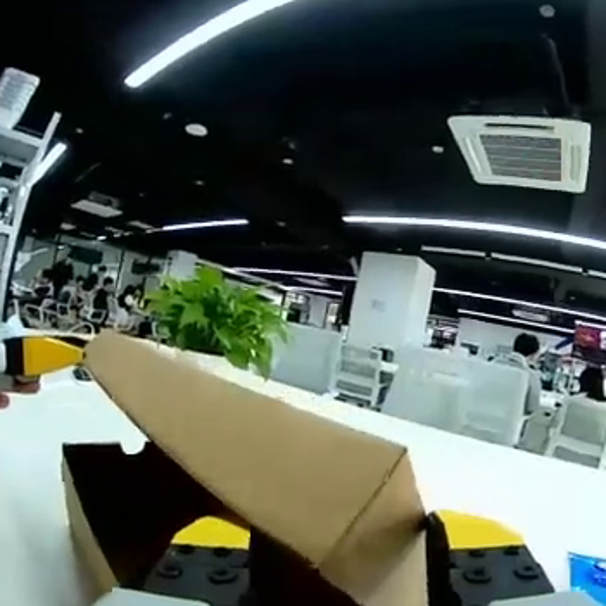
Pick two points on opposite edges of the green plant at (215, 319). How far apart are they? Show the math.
Real span: about 16.7 cm
Opposite edges: (201, 351), (232, 286)
Span in the image = sqrt((232 - 201)^2 + (351 - 286)^2) = 72 px
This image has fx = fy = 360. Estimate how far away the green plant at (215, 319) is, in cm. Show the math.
Distance from the camera = focal length * real span / span in the image = 360 * 16.7 / 72 = 83.5 cm
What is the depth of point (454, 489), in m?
0.60
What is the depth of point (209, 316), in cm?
77.4
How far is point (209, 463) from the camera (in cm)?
9.7
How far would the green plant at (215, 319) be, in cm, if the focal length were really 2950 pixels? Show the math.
Distance from the camera = focal length * real span / span in the image = 2950 * 16.7 / 72 = 684.2 cm
